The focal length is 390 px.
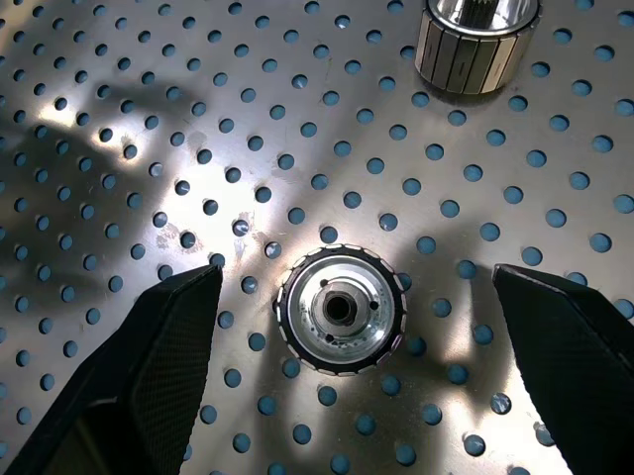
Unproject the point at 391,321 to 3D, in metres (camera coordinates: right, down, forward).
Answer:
(0.023, 0.024, 0.109)

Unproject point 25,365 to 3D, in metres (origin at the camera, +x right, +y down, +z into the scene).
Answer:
(-0.108, 0.049, 0.146)

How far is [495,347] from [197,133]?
13.2 cm

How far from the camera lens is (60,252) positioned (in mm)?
154

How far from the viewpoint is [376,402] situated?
0.123 meters

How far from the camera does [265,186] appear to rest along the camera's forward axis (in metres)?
0.145

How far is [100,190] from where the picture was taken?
157 millimetres

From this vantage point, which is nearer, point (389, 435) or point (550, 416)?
point (550, 416)

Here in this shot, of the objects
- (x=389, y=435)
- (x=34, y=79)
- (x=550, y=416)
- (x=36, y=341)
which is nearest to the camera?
(x=550, y=416)

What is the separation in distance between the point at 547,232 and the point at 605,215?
0.74 inches

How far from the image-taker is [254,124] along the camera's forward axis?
5.95 inches

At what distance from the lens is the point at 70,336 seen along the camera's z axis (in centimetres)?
14.6

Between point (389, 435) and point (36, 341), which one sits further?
point (36, 341)

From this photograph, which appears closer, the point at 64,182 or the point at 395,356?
the point at 395,356

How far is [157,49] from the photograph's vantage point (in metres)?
0.167

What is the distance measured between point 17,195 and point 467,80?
0.182 meters

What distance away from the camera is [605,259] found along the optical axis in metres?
0.120

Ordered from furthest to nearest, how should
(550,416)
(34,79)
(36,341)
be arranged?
1. (34,79)
2. (36,341)
3. (550,416)

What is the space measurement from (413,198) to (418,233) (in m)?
0.012

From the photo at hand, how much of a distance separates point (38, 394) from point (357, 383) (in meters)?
0.118

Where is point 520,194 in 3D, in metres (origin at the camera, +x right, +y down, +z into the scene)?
(0.069, -0.014, 0.128)

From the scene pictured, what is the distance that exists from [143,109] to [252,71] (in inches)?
1.92

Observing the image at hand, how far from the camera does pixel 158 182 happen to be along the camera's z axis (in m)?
0.153
